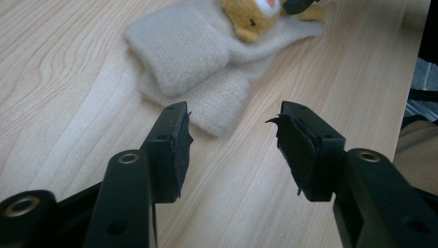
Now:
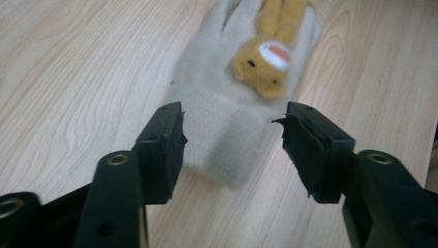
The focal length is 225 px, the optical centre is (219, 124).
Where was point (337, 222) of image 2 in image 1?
hidden
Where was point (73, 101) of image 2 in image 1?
[53, 36]
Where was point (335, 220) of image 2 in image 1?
hidden
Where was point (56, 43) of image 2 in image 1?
out of view
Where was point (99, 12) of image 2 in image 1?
out of view
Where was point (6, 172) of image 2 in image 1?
out of view
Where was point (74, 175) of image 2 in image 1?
[44, 109]
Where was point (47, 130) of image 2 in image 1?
[17, 60]
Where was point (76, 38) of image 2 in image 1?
out of view
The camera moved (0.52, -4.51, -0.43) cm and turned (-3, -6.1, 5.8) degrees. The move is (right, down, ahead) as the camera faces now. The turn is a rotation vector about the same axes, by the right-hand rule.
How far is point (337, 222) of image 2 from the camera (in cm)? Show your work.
Match in image 1: hidden, so can't triangulate
Depth: about 17.6 cm
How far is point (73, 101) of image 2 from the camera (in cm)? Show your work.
Match in image 1: (53, 36)
Lens distortion: small
Without the rotation = (53, 36) rotated by (3, 6.1, -5.8) degrees = (77, 44)
Parallax in y = 44 - 101 = -57 px
Pixels from centre = 44 - 124 = -80 px
Depth = (focal length * move down - pixels from centre * move ahead) / parallax = (225 * (-4.51) - (-80) * (-0.43)) / (-57) = (-1014.75 - 34.4) / (-57) = -1049.15 / (-57) = 18.4 cm
